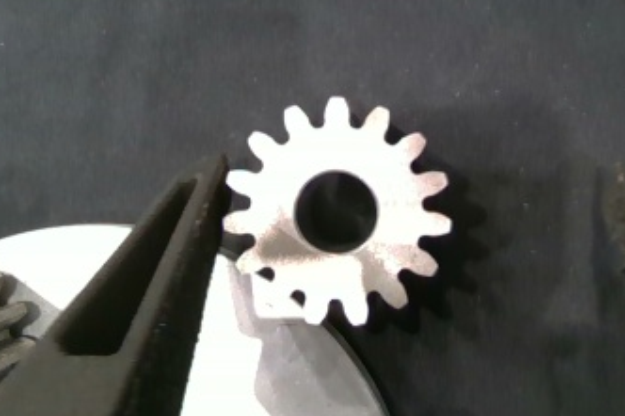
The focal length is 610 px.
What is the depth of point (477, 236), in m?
0.136
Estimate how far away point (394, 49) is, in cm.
13.5
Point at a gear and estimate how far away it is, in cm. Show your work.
Pixel: (336, 273)
Edge pixels: (248, 142), (428, 275)
Span in the image = √((428 - 248)² + (275 - 142)²) = 224 px
Real span ≈ 4.0 cm
Depth = focal length · real span / span in the image = 610 · 4.0 / 224 = 10.9 cm
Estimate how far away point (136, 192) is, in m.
0.138
